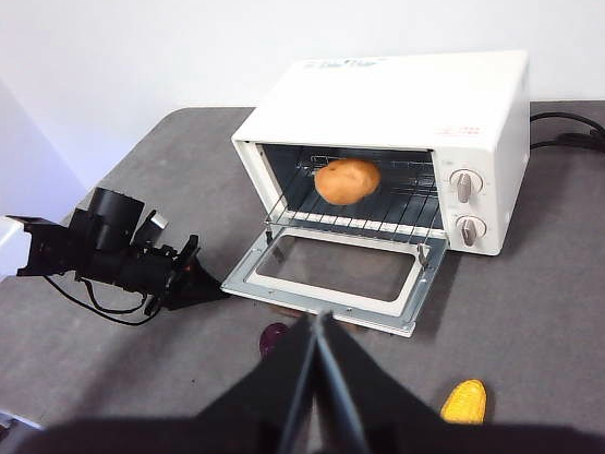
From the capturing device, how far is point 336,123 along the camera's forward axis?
63.1cm

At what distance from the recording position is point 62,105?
1.436 meters

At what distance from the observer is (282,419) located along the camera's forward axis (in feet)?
0.262

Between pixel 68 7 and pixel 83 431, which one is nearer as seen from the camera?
pixel 83 431

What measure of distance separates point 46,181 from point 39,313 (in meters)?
0.903

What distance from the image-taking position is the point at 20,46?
51.52 inches

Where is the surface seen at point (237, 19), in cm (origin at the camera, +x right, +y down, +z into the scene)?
(-13.0, -41.4, 99.1)

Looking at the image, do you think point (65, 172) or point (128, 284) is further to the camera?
point (65, 172)

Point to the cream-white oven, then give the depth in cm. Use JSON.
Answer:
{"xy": [399, 88], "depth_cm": 64.4}

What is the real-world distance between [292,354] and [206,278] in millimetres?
640

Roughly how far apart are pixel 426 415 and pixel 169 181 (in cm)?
101.1

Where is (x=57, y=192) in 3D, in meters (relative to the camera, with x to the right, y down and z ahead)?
(-0.808, -0.113, 1.661)

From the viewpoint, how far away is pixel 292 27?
0.955 meters

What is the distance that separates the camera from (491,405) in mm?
530

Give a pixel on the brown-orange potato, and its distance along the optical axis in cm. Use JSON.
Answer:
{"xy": [347, 180], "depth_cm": 66.3}

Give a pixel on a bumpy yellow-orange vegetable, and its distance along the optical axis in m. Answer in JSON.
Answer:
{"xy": [464, 402], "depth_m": 0.503}

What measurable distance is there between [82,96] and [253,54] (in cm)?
59.5

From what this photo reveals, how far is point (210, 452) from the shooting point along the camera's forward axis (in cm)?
5.4

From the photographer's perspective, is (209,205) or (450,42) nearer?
(450,42)

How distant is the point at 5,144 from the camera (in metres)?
1.504

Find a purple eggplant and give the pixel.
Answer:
(273,339)
